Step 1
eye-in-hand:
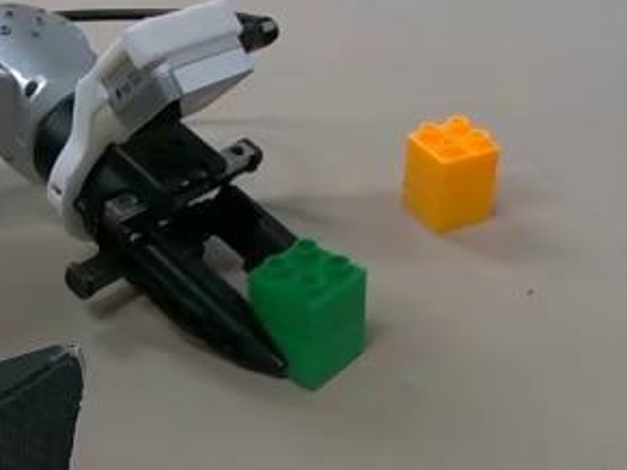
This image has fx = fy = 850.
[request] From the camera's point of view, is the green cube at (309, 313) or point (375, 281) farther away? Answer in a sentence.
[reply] Point (375, 281) is deeper.
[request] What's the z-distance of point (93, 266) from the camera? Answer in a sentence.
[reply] Point (93, 266) sits about 32.8 cm away.
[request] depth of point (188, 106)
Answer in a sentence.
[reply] The camera is 31.7 cm from point (188, 106).
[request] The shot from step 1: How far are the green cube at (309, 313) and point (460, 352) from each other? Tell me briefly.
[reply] About 6.7 cm, straight-line.
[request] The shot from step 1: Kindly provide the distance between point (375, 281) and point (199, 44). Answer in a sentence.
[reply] It's about 12.3 cm.
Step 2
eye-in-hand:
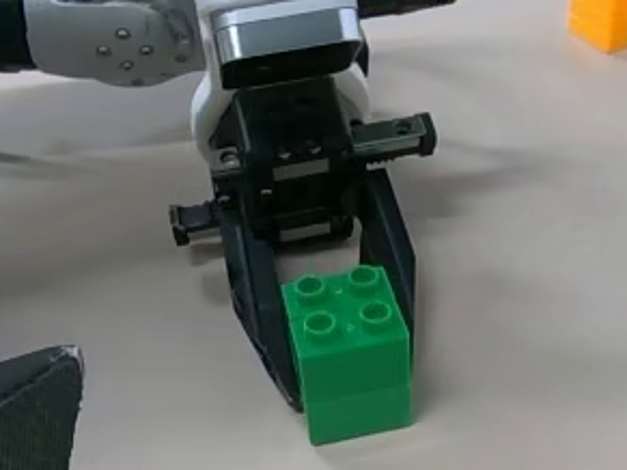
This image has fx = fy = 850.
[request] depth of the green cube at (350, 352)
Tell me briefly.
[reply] Roughly 22.9 cm.
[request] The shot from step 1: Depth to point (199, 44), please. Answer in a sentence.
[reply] Its depth is about 30.0 cm.
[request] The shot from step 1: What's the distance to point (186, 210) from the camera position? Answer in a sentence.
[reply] I'd say 34.2 cm.
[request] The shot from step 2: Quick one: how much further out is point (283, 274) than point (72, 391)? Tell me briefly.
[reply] 21.1 cm farther.
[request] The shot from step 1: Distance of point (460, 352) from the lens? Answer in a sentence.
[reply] The camera is 32.1 cm from point (460, 352).
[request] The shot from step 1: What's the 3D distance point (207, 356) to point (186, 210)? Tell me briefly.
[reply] About 6.2 cm apart.
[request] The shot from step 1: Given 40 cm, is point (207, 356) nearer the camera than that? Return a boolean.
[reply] true
